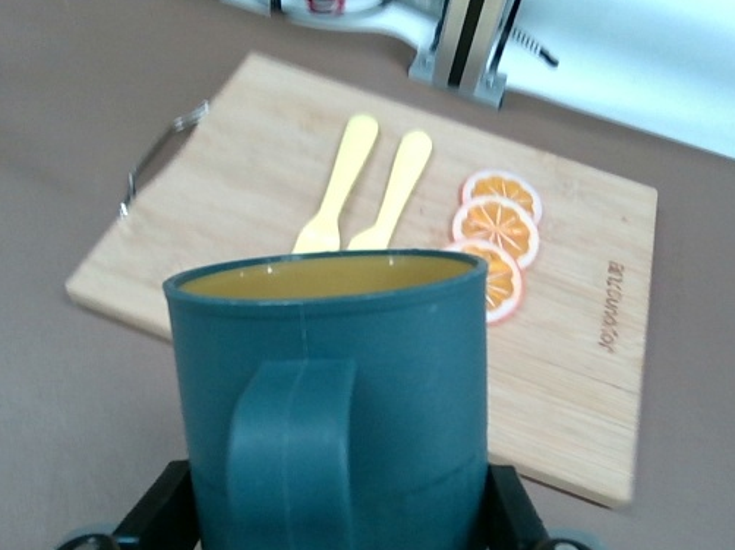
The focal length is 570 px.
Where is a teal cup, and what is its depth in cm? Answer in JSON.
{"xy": [333, 367], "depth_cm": 10.5}
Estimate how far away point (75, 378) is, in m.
0.30
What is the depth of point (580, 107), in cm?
49.4
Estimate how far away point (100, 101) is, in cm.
42.1
